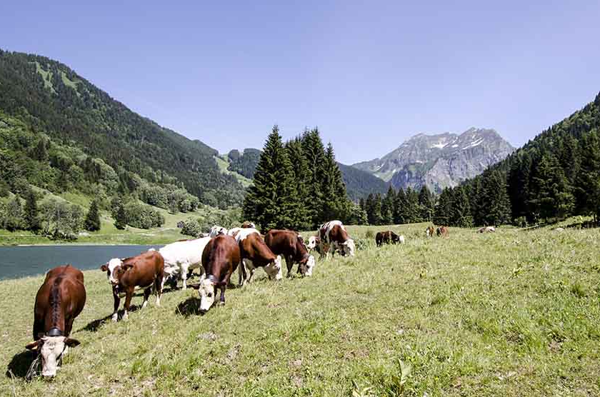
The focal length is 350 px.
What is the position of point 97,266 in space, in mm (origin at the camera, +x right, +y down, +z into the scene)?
(-27348, 9350, 52803)

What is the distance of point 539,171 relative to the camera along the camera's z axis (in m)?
60.1

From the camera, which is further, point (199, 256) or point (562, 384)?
point (199, 256)

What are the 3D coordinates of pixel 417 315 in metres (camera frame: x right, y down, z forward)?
(2.89, 2.83, 8.21)

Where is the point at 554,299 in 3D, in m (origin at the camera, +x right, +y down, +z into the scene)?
(6.30, 2.51, 7.89)

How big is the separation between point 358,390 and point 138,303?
12.6 meters

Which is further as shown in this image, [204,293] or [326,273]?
[326,273]

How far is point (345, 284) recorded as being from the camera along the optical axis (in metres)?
11.6

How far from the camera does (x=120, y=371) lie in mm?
8267

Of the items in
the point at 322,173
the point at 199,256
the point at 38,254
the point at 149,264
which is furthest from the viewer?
the point at 38,254

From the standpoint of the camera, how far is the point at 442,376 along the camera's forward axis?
5817 mm

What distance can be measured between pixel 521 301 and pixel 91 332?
12.5 m

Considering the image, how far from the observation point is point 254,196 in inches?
1967

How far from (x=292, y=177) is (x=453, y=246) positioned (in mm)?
36586

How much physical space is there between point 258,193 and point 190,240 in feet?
104

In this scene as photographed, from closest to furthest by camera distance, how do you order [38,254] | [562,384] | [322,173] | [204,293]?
[562,384], [204,293], [322,173], [38,254]

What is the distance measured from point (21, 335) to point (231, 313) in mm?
8461

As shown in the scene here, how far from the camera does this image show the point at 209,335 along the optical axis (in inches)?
361

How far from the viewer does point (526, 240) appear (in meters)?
15.0

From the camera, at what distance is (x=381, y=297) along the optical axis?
982 centimetres

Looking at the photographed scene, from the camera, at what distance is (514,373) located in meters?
5.65

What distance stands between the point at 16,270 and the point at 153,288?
4315 centimetres

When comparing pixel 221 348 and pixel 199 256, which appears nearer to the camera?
pixel 221 348
